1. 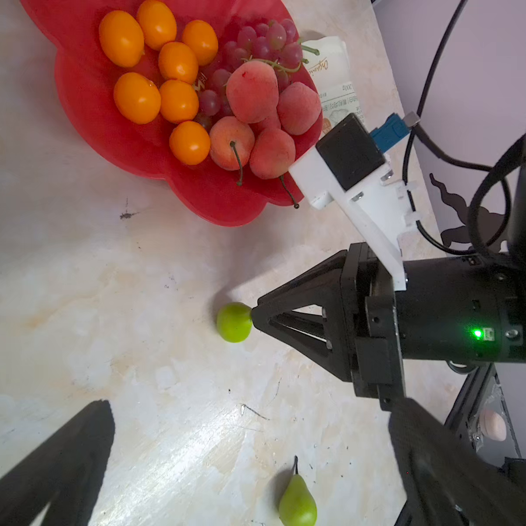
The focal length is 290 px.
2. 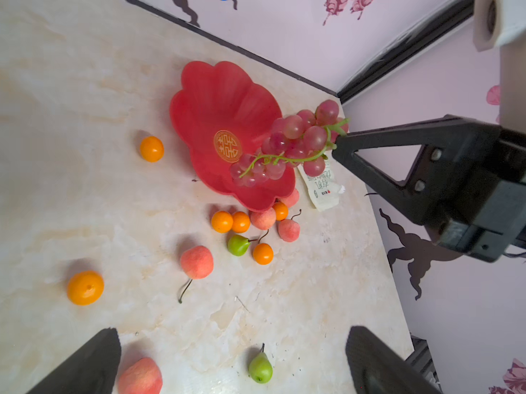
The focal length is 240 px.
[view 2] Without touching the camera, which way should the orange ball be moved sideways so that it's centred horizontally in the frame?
right
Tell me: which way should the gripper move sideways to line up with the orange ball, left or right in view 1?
left
